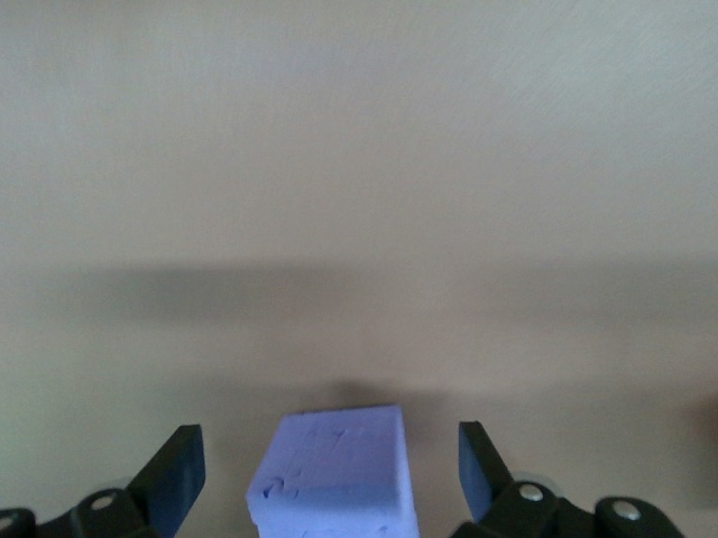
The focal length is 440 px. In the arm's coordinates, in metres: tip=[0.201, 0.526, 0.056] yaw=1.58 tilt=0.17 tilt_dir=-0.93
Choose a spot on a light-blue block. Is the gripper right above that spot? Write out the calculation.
Light-blue block: at (332, 479)
Going straight down, the gripper lands at: (354, 367)
Error right in the image ~ 0.001 m
Error up in the image ~ -0.016 m
Image right, in the arm's axes = (cos(yaw), sin(yaw)) = (cos(1.58), sin(1.58)) = (-0.009, 1.000)
Image up, in the arm's axes = (-sin(yaw), cos(yaw)) = (-1.000, -0.009)
Move = error right * image right + error up * image up = 0.001 * (-0.009, 1.000) + (-0.016) * (-1.000, -0.009) = (0.016, 0.001) m
New position = tip + move = (0.201, 0.526) + (0.016, 0.001) = (0.217, 0.527) m
Length of the move = sqrt(0.016**2 + 0.001**2) = 0.016 m
Lined up (within 0.02 m)? 0.016 < 0.02, so yes
